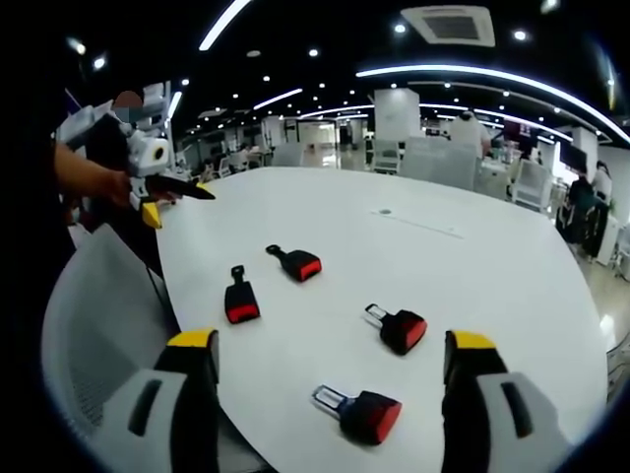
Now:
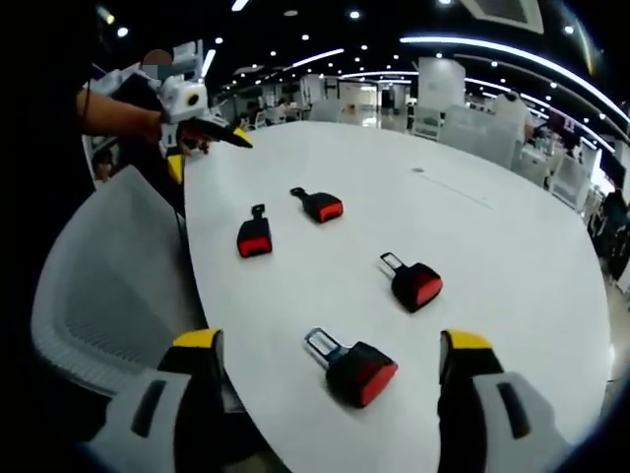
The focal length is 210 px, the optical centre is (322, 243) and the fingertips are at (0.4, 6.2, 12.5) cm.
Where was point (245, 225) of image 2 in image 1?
[229, 290]
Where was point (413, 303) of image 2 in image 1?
[403, 346]
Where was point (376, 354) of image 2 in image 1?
[380, 398]
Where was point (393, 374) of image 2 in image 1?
[399, 412]
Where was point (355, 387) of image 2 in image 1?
[369, 429]
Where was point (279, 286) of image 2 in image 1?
[274, 349]
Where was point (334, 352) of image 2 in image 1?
[342, 403]
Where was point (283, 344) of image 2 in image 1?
[291, 403]
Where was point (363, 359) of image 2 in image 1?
[370, 404]
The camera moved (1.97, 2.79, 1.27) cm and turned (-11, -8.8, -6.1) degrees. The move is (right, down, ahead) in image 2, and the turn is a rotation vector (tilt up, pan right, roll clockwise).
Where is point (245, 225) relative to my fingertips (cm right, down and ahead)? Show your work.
In image 1: (229, 290)
Lens distortion: too large to triangulate
Depth ≈ 32.0 cm
Right of the camera ≈ -12.4 cm
Down from the camera ≈ -2.9 cm
From the fingertips = (right, down, depth) - fingertips = (-12.4, -2.9, 32.0) - (0.4, 6.2, 12.5) = (-12.8, -9.1, 19.5) cm
Between the fingers? no
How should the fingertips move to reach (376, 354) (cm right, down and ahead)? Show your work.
In image 1: (380, 398)
Lens distortion: too large to triangulate
Depth ≈ 15.6 cm
Right of the camera ≈ 4.6 cm
Down from the camera ≈ 9.4 cm
From the fingertips = (right, down, depth) - fingertips = (4.6, 9.4, 15.6) - (0.4, 6.2, 12.5) = (4.2, 3.2, 3.1) cm
Between the fingers? no
